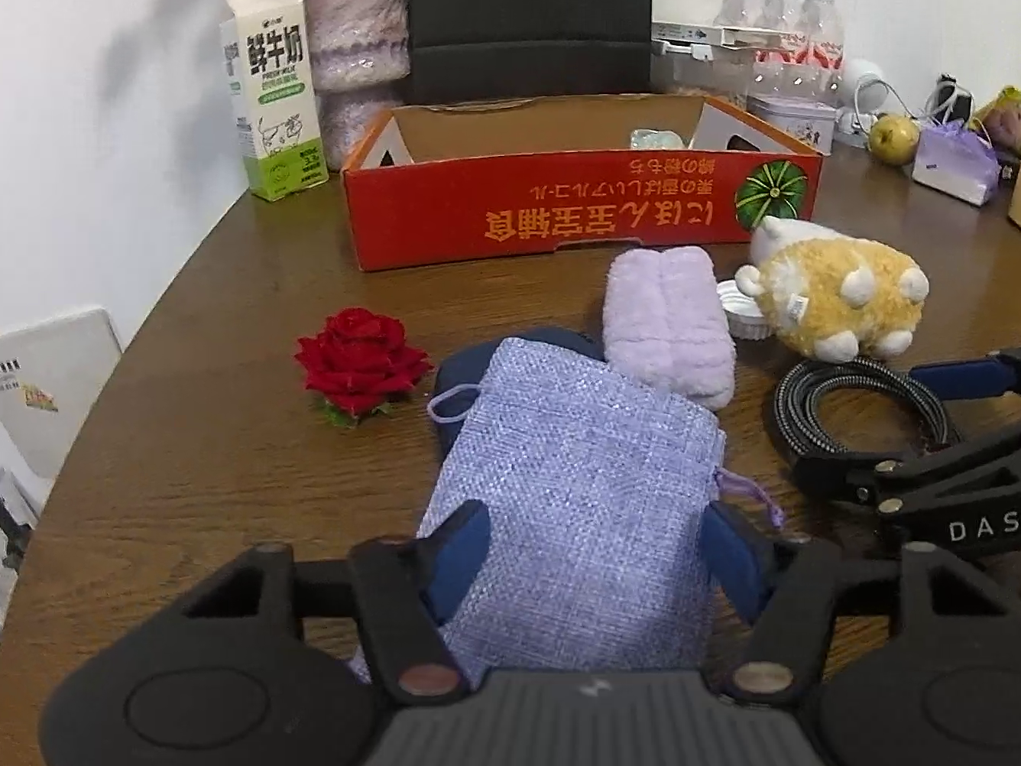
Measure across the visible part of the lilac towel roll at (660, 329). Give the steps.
True span ≈ 5.3 cm
Edge pixels: (604, 331), (727, 327)
Apparent span = √((727 − 604)² + (331 − 327)²) = 123 px
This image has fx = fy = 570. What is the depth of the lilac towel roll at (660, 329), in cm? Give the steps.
Depth = focal length × true span ÷ apparent span = 570 × 5.3 ÷ 123 = 24.6 cm
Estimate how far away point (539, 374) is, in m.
0.182
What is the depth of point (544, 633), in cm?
13.6
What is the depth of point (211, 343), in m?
0.291
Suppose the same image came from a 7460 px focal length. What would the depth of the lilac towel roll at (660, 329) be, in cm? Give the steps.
Depth = focal length × true span ÷ apparent span = 7460 × 5.3 ÷ 123 = 321.4 cm
